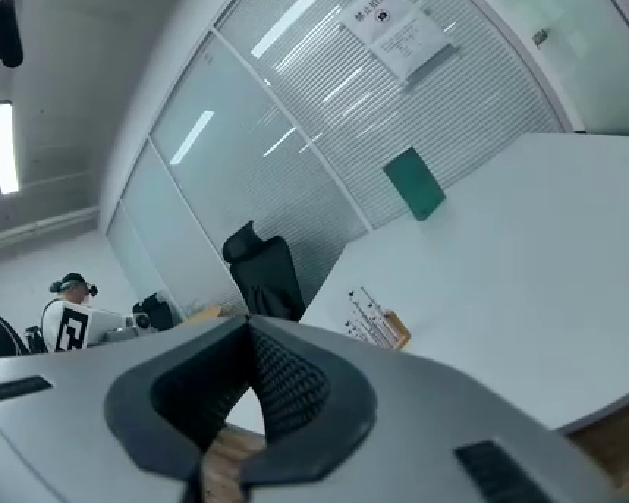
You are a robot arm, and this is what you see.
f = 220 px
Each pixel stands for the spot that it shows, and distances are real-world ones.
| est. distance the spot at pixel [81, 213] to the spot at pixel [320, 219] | 344.9 centimeters |
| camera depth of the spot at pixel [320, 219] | 128.6 centimeters |
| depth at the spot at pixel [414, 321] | 46.0 centimeters |
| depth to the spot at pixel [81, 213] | 205.1 centimeters |
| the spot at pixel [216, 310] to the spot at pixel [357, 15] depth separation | 105.3 centimeters |
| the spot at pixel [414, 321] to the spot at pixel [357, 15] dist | 128.2 centimeters |
